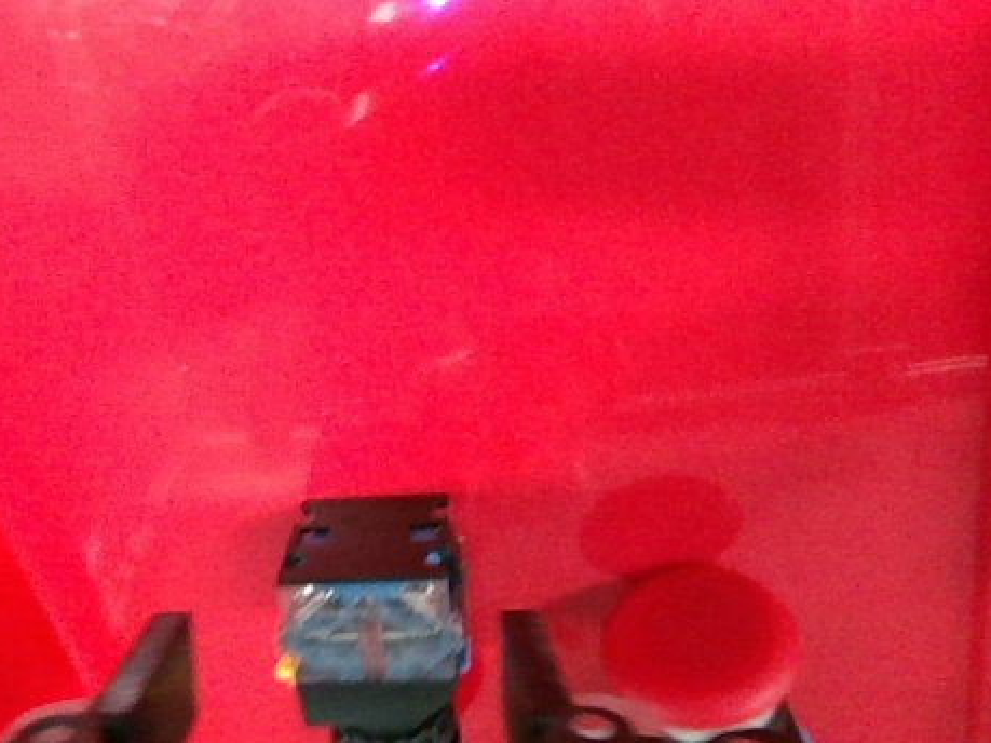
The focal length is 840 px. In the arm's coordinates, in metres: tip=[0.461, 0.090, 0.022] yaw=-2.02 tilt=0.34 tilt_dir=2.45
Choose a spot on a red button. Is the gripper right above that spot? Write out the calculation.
Red button: pixel (700, 640)
Where the gripper would land: (348, 681)
Gap right in the picture ~ 0.070 m
Gap up in the picture ~ 0.005 m
Picture right, in the arm's axes = (cos(yaw), sin(yaw)) = (cos(-2.02), sin(-2.02)) = (-0.434, -0.901)
Picture up, in the arm's axes = (-sin(yaw), cos(yaw)) = (0.901, -0.434)
Move = gap right * picture right + gap up * picture up = 0.070 * (-0.434, -0.901) + 0.005 * (0.901, -0.434) = (-0.026, -0.065) m
New position = tip + move = (0.461, 0.090) + (-0.026, -0.065) = (0.435, 0.025) m
Length of the move = sqrt((-0.026)**2 + (-0.065)**2) = 0.070 m
Lined up (within 0.02 m)? 0.070 >= 0.02, so no
